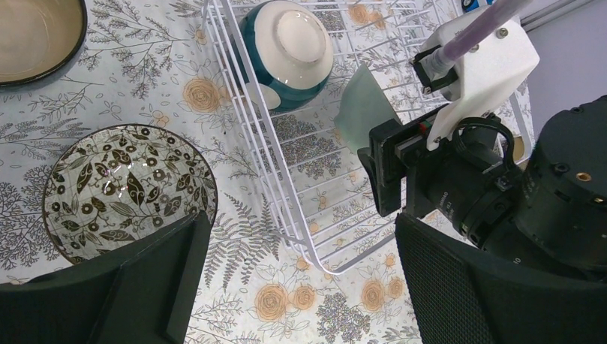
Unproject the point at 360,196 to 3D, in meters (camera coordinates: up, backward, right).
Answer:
(-0.033, -0.439, 0.078)

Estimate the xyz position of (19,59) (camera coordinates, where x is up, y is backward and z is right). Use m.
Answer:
(0.093, -0.268, -0.237)

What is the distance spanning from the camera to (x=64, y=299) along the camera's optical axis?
0.061 metres

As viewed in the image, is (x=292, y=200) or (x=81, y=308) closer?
(x=81, y=308)

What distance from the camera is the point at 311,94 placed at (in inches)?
13.38

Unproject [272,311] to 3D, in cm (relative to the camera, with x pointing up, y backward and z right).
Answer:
(-15.3, -35.2, -3.4)

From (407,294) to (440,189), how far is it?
27.9cm

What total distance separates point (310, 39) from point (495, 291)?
0.300 metres

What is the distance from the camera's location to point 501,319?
6.8cm

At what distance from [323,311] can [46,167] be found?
317mm

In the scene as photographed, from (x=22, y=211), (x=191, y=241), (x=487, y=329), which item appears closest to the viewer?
(x=487, y=329)

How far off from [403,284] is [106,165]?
39.4cm

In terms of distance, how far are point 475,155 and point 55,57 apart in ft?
1.124

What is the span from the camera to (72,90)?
11.44 inches

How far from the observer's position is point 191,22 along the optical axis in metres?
0.357

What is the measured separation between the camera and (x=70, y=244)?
0.735ft

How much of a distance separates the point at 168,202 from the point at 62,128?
112mm

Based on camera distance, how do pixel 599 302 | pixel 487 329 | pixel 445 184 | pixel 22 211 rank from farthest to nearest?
1. pixel 22 211
2. pixel 445 184
3. pixel 487 329
4. pixel 599 302

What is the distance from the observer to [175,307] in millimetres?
110

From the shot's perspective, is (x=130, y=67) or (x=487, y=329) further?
(x=130, y=67)

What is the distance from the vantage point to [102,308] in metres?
0.072

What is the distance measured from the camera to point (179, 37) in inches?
13.67

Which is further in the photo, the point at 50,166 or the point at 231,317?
the point at 231,317
